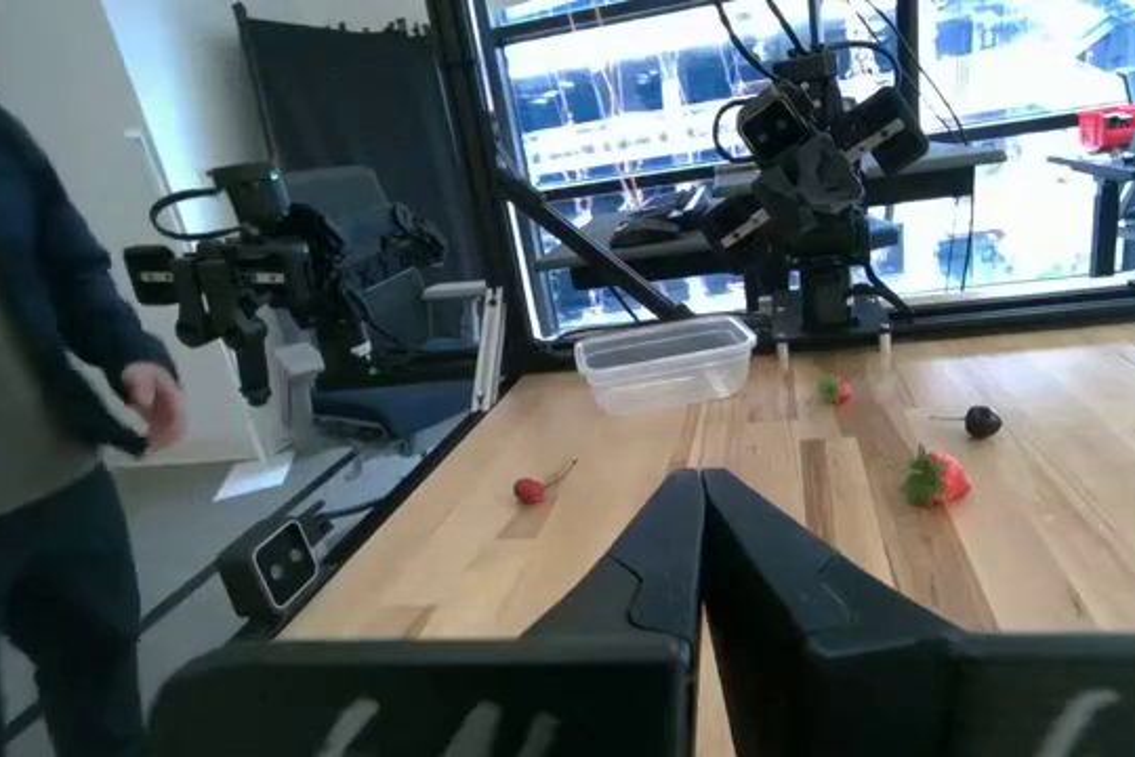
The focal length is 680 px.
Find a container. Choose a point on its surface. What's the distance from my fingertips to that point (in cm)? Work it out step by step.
Where the fingertips would meet: pixel (701, 496), depth ≈ 10.9 cm
Container: pixel (667, 362), depth ≈ 63.3 cm
Forward = object depth - fingertip depth = 63.3 - 10.9 = 52.4 cm
Right of the fingertips ≈ 2.0 cm
Down from the fingertips ≈ -3.5 cm
Distance = sqrt(forward^2 + right^2 + down^2) = sqrt(52.4^2 + 2.0^2 + (-3.5)^2) = 52.6 cm
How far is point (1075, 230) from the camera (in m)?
2.907
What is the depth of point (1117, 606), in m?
0.335
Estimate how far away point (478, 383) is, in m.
0.723
